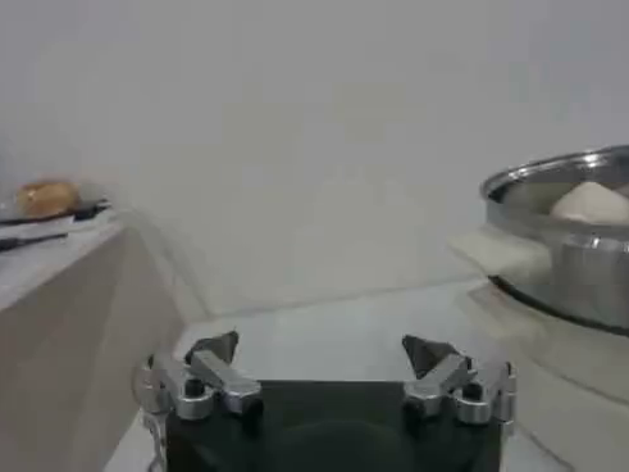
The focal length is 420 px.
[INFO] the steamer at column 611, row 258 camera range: 268 mm
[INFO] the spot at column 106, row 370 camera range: 784 mm
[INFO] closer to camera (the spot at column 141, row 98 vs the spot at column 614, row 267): the spot at column 614, row 267
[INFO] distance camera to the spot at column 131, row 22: 652 mm
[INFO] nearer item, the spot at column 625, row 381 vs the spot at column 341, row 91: the spot at column 625, row 381
